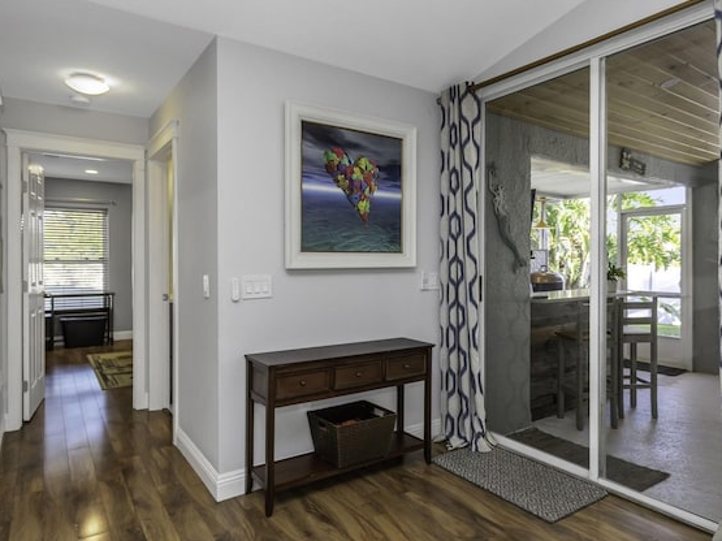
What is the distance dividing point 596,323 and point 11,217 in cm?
410

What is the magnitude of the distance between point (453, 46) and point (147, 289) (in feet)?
9.88

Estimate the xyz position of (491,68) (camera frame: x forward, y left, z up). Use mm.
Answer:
(3255, -833, 1293)

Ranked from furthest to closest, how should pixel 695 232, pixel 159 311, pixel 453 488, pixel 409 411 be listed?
1. pixel 159 311
2. pixel 409 411
3. pixel 453 488
4. pixel 695 232

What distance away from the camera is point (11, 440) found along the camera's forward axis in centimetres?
364

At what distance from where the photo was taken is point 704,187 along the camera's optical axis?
2288 mm

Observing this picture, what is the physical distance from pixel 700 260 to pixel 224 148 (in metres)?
2.39

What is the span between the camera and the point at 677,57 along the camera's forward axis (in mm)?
2375

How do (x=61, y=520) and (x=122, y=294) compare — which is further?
(x=122, y=294)

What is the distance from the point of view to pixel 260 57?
9.35 feet

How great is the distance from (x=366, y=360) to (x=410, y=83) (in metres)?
1.85

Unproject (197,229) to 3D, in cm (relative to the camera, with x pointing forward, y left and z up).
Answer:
(305, 96, 24)

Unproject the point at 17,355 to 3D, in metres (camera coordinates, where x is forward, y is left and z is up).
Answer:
(3.91, 2.54, -0.63)

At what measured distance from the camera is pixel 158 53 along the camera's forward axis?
9.87ft

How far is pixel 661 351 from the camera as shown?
250 cm

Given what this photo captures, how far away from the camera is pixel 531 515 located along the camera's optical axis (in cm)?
248

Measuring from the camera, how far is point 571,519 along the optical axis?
243cm

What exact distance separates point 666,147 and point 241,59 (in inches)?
87.5

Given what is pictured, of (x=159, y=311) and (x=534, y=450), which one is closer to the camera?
(x=534, y=450)

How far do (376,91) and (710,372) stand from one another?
2404mm

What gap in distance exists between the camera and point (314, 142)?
2.99 meters

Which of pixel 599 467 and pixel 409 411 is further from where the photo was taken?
pixel 409 411

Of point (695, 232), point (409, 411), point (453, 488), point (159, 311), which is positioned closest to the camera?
point (695, 232)
